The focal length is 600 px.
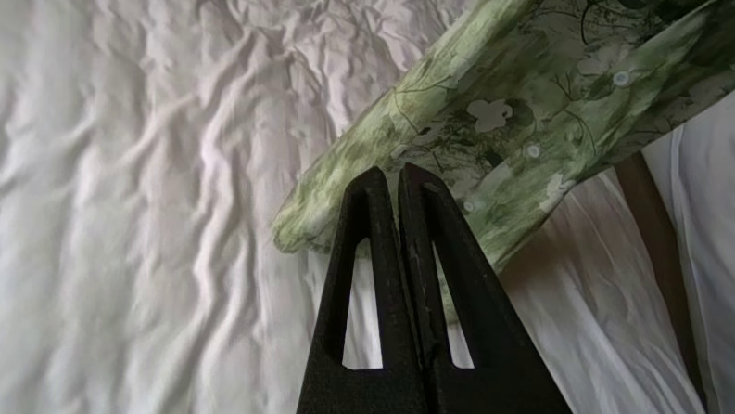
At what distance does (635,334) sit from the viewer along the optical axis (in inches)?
33.90

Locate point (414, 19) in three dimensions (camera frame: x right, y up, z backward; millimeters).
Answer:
(77, 314, -1004)

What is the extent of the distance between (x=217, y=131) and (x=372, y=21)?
39.6cm

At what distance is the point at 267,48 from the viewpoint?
0.801 m

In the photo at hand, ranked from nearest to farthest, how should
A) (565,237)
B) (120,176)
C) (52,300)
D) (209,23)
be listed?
(52,300) → (120,176) → (209,23) → (565,237)

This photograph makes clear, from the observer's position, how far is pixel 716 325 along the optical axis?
54.31 inches

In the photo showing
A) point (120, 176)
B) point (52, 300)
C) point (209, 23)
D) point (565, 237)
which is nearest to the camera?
point (52, 300)

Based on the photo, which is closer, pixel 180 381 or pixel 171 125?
pixel 180 381

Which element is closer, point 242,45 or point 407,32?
point 242,45

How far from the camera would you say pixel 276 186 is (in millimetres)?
693

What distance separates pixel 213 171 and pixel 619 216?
677 mm

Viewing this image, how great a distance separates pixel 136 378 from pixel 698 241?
1368 mm

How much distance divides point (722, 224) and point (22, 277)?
143.5 centimetres

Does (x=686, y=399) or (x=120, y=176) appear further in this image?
(x=686, y=399)

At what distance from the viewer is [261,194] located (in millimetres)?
676

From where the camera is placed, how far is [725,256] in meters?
1.387

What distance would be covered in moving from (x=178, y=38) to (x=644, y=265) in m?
0.781

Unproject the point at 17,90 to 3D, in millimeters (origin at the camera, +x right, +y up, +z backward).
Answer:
(-356, 118, -588)

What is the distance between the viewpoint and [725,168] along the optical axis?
1.435 metres

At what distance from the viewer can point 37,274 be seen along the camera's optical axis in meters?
0.507

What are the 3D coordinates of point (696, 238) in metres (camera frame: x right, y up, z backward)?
(0.781, -0.074, -1.452)

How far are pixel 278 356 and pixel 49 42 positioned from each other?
42.1cm

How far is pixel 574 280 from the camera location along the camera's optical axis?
849mm
